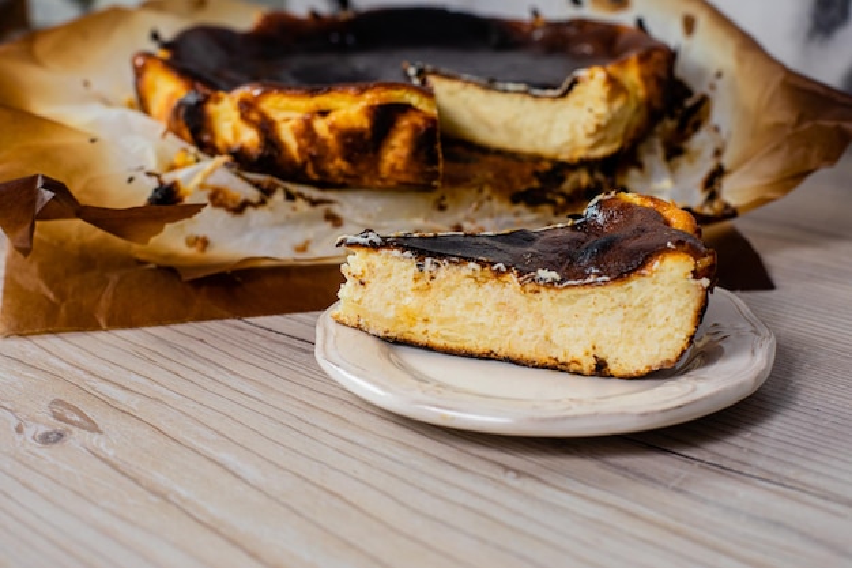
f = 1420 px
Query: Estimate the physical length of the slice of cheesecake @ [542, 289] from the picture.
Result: Approx. 12.3 centimetres.
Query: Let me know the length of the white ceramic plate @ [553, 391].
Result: Approx. 13.5 centimetres.
